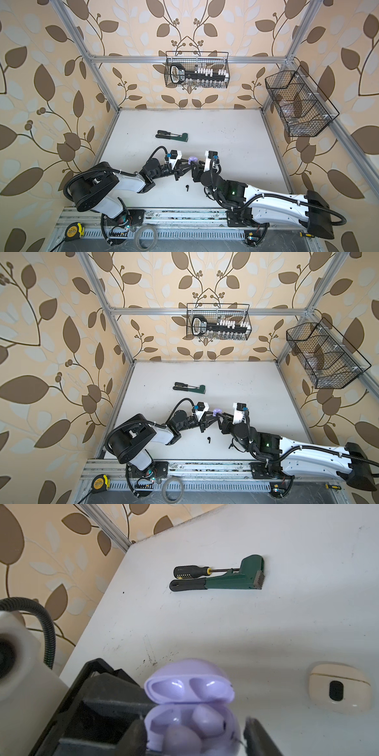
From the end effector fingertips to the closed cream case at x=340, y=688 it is 19.8 centimeters.
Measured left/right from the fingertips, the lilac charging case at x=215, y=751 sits 1.1 centimeters to the right.
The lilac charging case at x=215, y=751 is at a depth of 10.5 centimeters.
